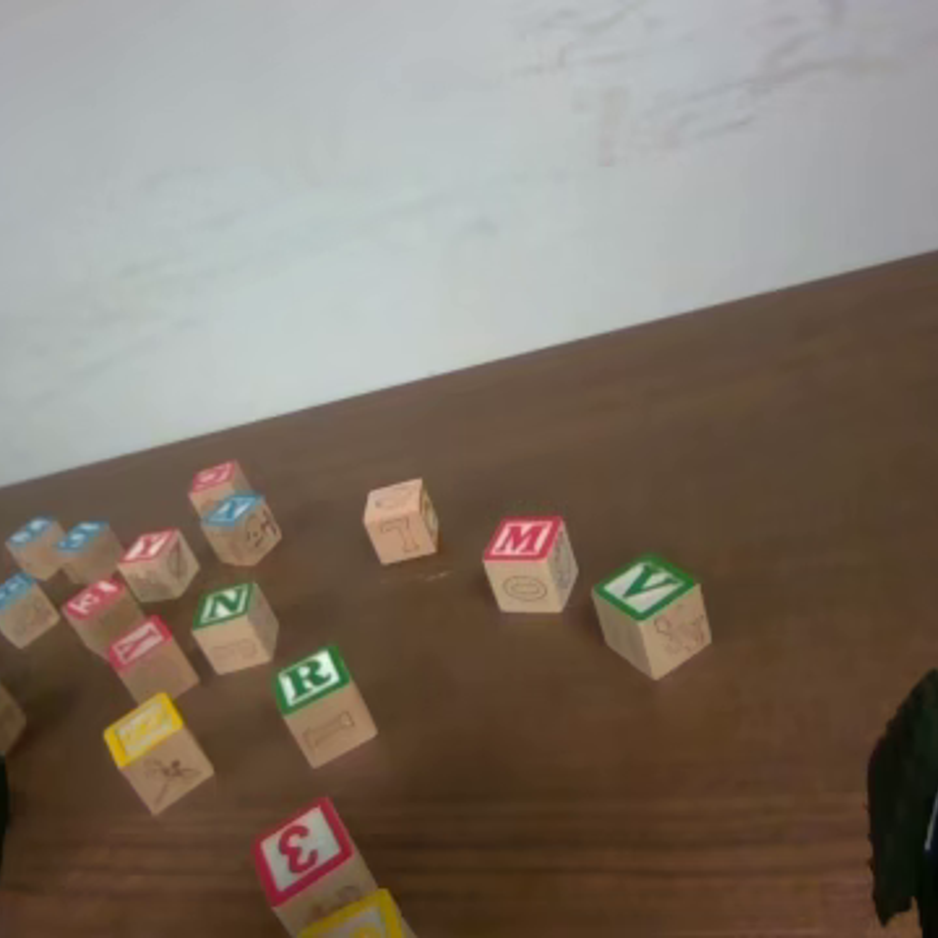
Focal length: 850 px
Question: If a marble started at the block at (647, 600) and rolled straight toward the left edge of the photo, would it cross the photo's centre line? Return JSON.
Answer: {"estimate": "yes"}

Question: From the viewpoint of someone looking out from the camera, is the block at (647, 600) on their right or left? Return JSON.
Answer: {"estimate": "right"}

